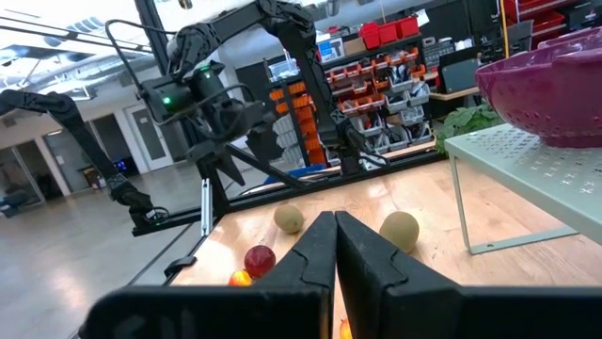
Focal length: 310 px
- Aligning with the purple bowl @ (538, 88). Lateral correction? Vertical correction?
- 14.8 centimetres to the right and 3.8 centimetres up
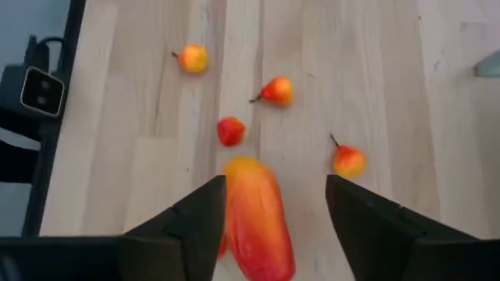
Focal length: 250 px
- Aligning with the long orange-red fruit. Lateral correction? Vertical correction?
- 0.7 centimetres to the left and 8.2 centimetres down
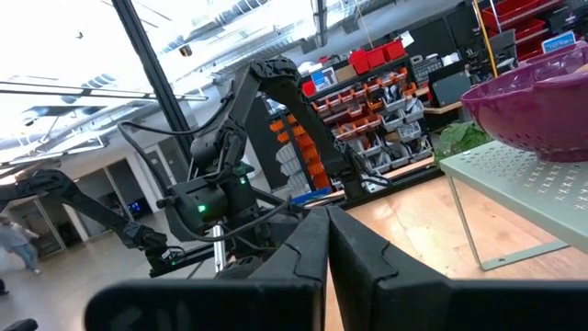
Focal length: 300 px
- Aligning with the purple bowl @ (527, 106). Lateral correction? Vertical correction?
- 14.8 centimetres to the right and 2.5 centimetres up
